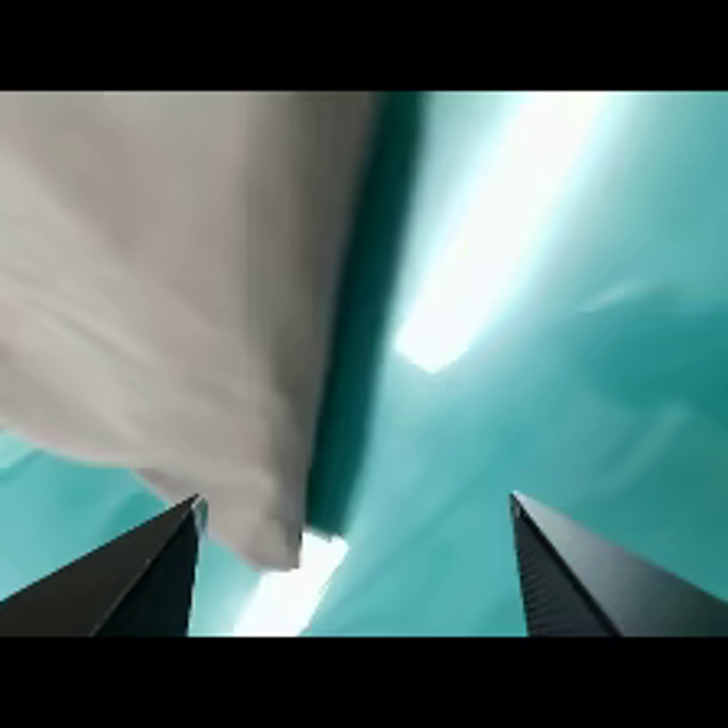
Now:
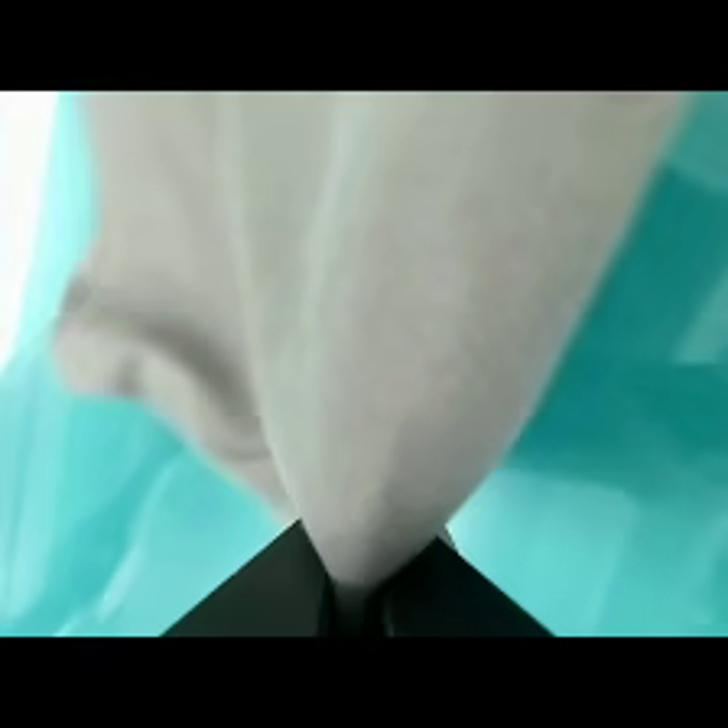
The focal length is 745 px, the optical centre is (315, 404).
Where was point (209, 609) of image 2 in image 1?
on the gripper
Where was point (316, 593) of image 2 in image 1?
on the gripper
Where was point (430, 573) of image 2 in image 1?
on the gripper
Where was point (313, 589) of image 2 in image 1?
on the gripper
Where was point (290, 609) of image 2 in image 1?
on the gripper
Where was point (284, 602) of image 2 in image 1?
on the gripper
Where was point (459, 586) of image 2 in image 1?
on the gripper
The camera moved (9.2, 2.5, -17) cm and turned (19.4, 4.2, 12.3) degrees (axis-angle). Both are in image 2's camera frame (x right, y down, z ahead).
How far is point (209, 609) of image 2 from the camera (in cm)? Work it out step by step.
In image 1: it moves with the camera, so can't triangulate
Estimated depth ≈ 11.0 cm
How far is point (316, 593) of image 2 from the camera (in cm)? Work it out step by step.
In image 1: it moves with the camera, so can't triangulate
Estimated depth ≈ 12.0 cm
